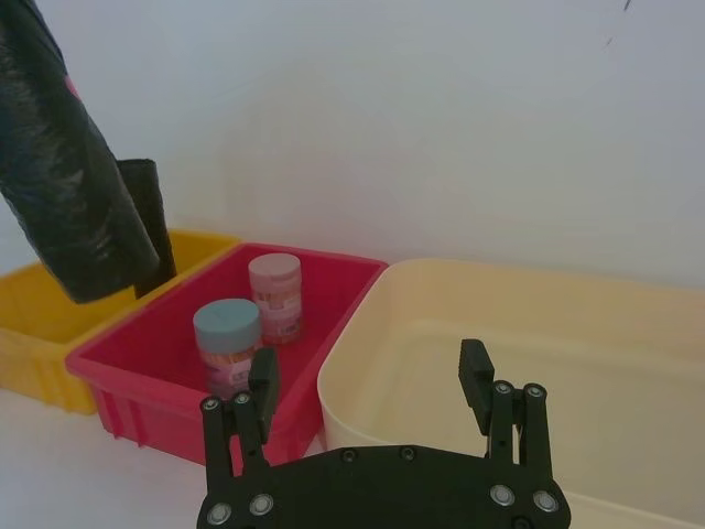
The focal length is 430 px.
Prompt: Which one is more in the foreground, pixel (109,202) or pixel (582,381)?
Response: Pixel (109,202)

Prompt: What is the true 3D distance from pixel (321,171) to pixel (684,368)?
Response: About 0.402 m

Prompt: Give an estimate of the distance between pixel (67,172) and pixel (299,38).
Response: About 0.326 m

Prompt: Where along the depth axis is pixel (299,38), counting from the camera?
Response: About 0.442 m

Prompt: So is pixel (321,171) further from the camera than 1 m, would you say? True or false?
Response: False

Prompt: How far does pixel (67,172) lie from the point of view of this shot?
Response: About 0.188 m

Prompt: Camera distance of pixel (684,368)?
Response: About 0.378 m

